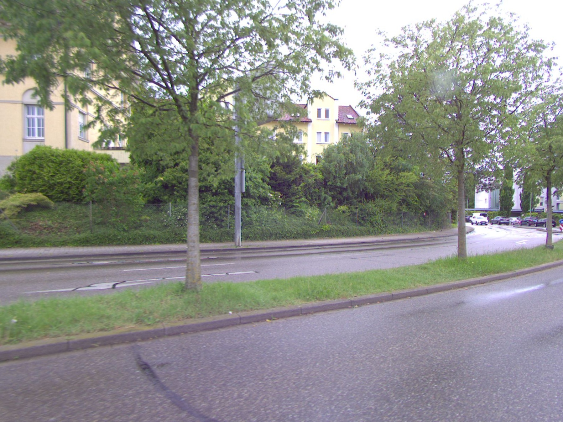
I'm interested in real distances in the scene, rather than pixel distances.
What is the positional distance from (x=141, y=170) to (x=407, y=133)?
10505mm

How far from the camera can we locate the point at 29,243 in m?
12.7

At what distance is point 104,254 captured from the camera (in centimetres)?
1184

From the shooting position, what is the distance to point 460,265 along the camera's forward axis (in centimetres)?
877

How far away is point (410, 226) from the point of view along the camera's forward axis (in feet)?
92.6

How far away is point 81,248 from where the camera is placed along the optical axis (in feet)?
40.1

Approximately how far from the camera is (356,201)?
79.8 feet

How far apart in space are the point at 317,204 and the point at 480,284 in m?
16.0

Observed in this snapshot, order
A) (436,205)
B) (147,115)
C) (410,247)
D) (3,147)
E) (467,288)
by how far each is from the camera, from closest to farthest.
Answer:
(147,115), (467,288), (410,247), (3,147), (436,205)

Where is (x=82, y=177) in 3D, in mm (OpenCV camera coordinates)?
(-8585, -1388, 15196)

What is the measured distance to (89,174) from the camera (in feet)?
45.0

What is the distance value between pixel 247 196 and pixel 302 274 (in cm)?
1084

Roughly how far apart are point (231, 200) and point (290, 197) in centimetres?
508

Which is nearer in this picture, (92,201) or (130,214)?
(130,214)

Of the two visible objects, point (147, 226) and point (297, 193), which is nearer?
point (147, 226)

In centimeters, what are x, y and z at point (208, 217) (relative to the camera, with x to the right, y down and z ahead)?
(-347, 29, 1668)

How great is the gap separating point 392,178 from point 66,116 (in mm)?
20427

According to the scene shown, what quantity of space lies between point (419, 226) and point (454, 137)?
22150 mm

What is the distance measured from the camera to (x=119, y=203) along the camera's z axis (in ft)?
48.2

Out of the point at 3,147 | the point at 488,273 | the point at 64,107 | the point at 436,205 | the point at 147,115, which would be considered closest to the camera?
the point at 147,115

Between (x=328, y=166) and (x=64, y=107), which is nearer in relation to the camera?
(x=64, y=107)

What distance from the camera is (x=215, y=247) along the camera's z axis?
14050 millimetres

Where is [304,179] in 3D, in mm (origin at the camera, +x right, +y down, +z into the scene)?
(1429, -1901, 21772)
